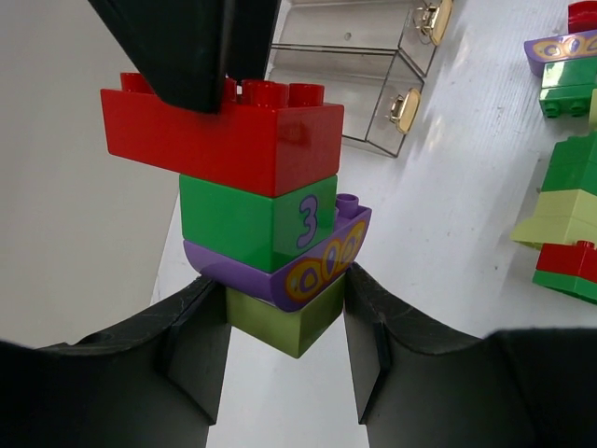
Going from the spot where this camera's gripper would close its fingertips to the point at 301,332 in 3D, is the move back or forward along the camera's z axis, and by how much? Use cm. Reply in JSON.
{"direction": "back", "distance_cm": 3.6}

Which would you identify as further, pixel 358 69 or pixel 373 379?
pixel 358 69

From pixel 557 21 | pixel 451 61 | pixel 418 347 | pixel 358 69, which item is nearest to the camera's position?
pixel 418 347

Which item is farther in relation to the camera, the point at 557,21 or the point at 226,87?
the point at 557,21

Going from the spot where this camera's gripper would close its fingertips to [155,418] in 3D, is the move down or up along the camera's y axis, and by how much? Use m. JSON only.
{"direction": "down", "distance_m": 0.020}

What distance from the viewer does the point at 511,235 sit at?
0.279 metres

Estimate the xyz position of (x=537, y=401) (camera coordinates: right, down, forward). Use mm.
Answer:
(20, 15, 31)

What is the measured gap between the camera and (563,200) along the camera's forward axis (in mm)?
244

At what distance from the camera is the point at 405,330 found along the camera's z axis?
0.078m

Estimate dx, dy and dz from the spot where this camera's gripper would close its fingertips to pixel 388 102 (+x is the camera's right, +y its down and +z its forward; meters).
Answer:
(0.083, -0.128, 0.172)

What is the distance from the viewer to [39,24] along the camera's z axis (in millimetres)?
402

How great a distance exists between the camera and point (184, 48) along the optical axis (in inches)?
2.81

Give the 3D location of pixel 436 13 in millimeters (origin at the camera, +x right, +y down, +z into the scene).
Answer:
(115, -184, 309)

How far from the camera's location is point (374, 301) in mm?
98

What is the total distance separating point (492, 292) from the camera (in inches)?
11.98

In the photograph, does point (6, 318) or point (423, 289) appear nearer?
point (423, 289)

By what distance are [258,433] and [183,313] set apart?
0.431 metres

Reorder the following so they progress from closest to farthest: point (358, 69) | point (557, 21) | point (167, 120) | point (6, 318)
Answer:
1. point (167, 120)
2. point (557, 21)
3. point (358, 69)
4. point (6, 318)

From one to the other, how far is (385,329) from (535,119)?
0.298 metres

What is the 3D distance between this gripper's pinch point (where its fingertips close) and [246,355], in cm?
36.5

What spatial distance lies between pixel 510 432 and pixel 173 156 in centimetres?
9.0

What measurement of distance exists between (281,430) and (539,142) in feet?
1.320

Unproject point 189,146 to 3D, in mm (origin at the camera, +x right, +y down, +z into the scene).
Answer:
(-28, -21, 90)

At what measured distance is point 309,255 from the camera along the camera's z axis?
0.342 feet

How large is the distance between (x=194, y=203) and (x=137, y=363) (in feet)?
0.151

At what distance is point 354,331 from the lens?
11.3 cm

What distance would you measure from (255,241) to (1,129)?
0.467 meters
